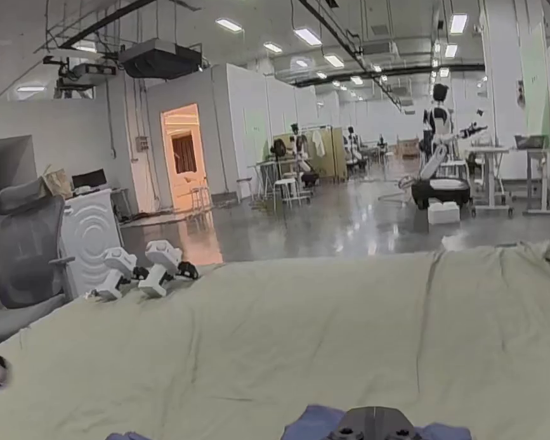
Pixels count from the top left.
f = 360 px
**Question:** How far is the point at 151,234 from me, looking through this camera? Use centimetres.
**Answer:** Depth: 588.6 centimetres.

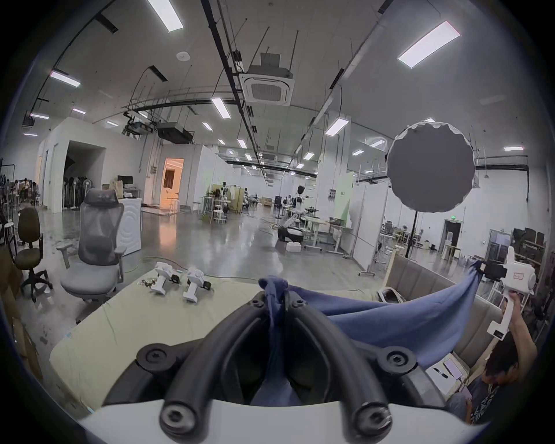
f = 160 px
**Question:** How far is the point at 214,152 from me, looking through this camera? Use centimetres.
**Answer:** Depth: 715.0 centimetres.

